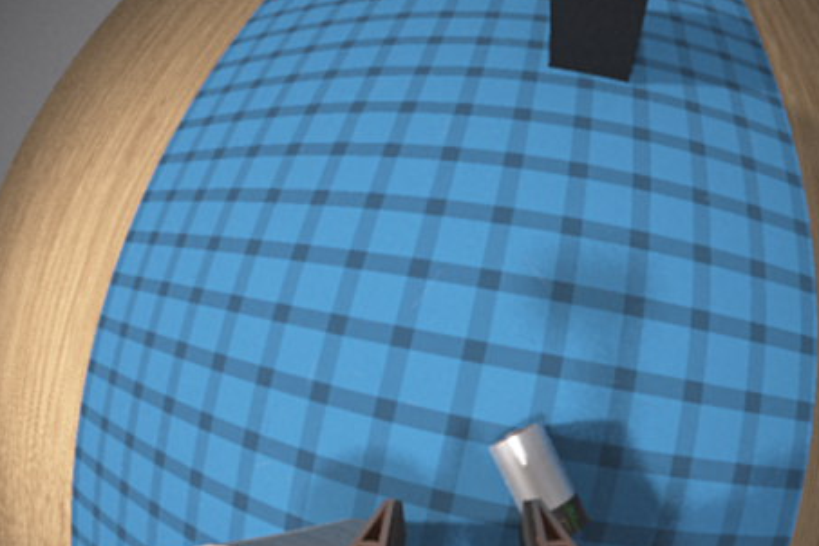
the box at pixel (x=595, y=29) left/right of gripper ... right
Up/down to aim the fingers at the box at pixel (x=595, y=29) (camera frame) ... up
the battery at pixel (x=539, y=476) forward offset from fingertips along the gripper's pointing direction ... 0.043 m
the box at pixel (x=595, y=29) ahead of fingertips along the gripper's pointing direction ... 0.166 m
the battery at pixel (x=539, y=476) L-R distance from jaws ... right: 0.032 m
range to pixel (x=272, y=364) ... 0.215 m
